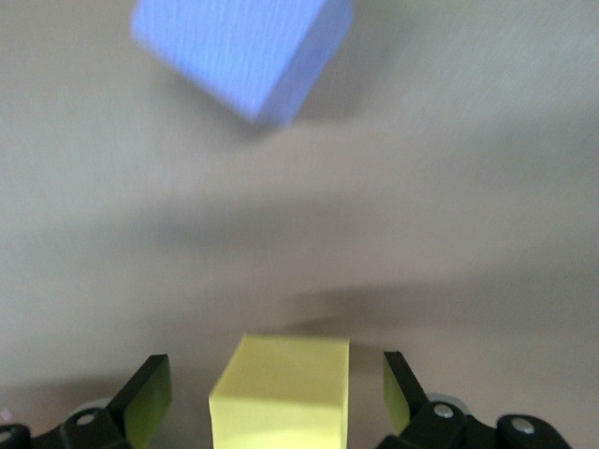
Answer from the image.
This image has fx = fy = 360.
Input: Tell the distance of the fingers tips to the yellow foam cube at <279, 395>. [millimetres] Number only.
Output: 19
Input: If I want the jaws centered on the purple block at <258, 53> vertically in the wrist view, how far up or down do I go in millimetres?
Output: up by 125
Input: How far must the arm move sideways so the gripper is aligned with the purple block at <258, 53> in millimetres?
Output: left by 5
